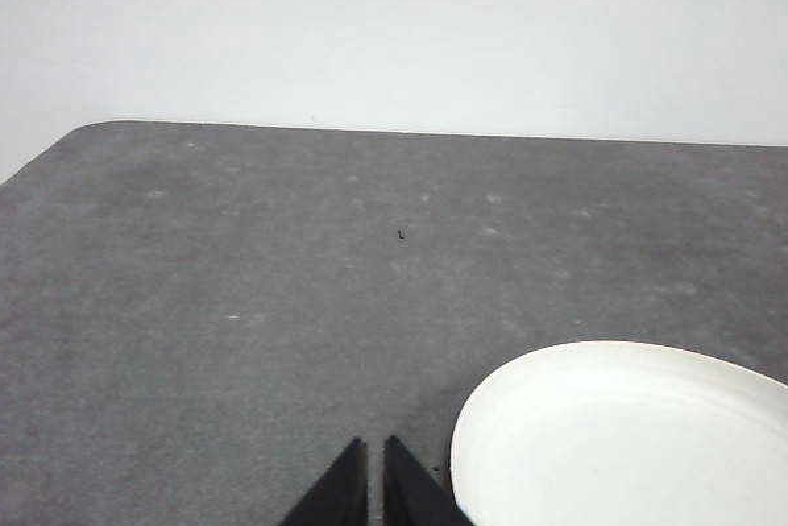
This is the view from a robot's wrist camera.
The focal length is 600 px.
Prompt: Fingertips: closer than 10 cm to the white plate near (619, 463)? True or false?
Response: false

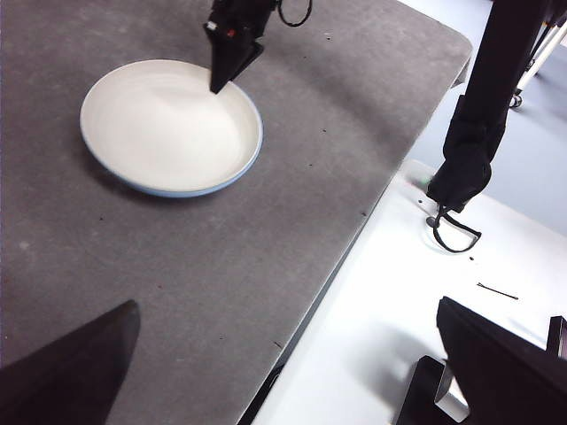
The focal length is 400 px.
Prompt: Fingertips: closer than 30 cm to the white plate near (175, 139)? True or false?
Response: false

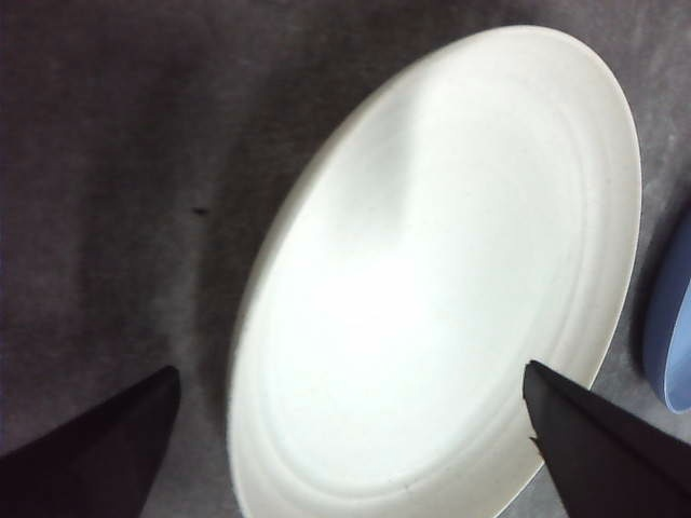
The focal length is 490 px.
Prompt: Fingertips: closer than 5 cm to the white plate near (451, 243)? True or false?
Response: false

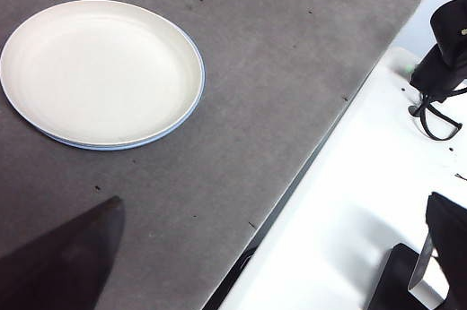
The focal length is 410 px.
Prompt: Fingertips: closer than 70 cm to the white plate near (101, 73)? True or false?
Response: true

